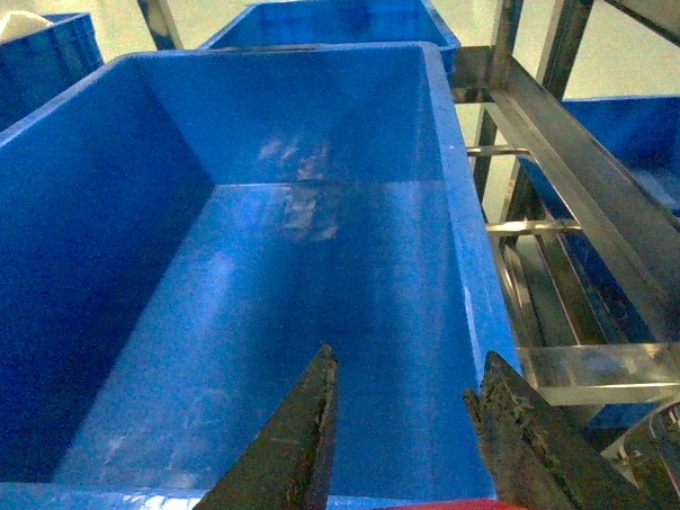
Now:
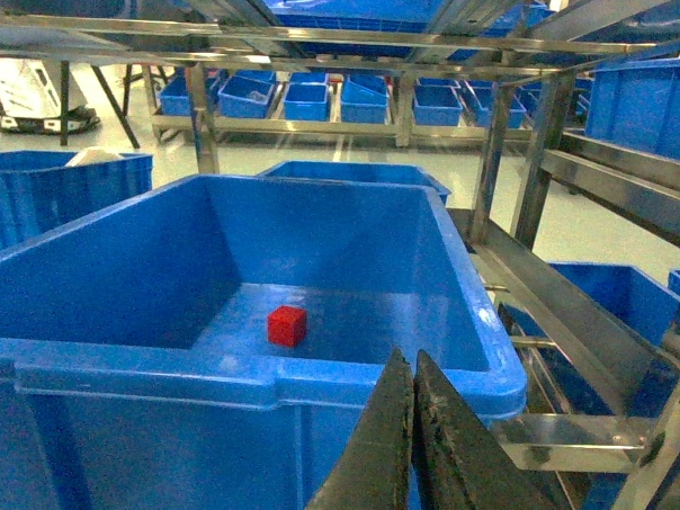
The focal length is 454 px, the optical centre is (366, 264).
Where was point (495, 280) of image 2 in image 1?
[517, 141]
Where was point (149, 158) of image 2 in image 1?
[86, 17]
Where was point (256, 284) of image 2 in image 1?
[231, 185]
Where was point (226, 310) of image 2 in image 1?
[198, 227]
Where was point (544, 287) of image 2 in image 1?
[577, 155]
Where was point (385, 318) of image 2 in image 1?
[383, 220]
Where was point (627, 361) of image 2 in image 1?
[677, 268]
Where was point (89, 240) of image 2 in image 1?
out of view
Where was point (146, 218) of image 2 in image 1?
[57, 141]
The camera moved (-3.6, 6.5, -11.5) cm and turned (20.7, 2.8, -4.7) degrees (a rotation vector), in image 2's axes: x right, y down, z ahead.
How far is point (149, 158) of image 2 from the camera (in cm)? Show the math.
In image 1: (86, 17)
Lens distortion: small
Corrected for the turn = (86, 17) rotated by (-20.7, -2.8, 4.7) degrees = (105, 177)
Parallax in x = 105 − 149 = -44 px
Pixels from centre = 105 − 366 = -261 px
Depth = (focal length × move right − pixels from centre × move ahead) / parallax = (454 × (-3.6) − (-261) × (-11.5)) / (-44) = (-1634.4 − 3001.5) / (-44) = -4635.9 / (-44) = 105.4 cm
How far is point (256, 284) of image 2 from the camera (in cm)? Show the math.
In image 1: (231, 185)
Lens distortion: small
Corrected for the turn = (231, 185) rotated by (-20.7, -2.8, 4.7) degrees = (207, 339)
Parallax in y = 339 − 284 = 55 px
Pixels from centre = 339 − 264 = 75 px
Depth = (focal length × move down − pixels from centre × move ahead) / parallax = (454 × 6.5 − 75 × (-11.5)) / 55 = (2951 − (-862.5)) / 55 = 3813.5 / 55 = 69.3 cm
